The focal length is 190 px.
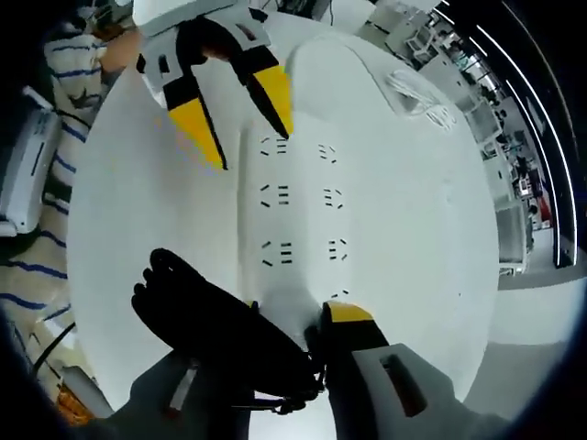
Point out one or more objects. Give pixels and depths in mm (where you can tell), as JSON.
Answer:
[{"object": "power strip", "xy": [293, 219], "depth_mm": 159}, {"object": "white desk", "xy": [421, 230], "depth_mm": 253}, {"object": "black coiled cable", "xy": [215, 335]}]

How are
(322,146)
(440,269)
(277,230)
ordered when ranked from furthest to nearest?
(440,269)
(322,146)
(277,230)

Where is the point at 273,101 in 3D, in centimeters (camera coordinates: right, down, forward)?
(-1.2, -7.3, 10.5)

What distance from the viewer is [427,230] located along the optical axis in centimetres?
25.9

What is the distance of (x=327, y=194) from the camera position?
0.184m

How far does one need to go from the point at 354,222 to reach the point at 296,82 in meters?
0.218

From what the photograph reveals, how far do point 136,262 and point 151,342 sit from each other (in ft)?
0.260

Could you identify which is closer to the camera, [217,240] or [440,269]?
[217,240]

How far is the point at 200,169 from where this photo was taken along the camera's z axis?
16.9 cm

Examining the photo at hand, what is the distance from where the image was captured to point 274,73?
0.328 ft

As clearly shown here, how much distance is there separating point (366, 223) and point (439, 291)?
210 millimetres

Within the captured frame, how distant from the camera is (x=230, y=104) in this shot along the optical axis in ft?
0.630

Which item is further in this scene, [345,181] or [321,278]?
[345,181]

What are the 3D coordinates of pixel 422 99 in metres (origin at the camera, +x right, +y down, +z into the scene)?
(0.274, -0.252, 0.283)

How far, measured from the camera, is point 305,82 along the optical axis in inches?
9.52

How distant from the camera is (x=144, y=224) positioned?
14.1cm

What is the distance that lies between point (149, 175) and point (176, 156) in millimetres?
33

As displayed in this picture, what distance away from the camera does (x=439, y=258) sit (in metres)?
0.261
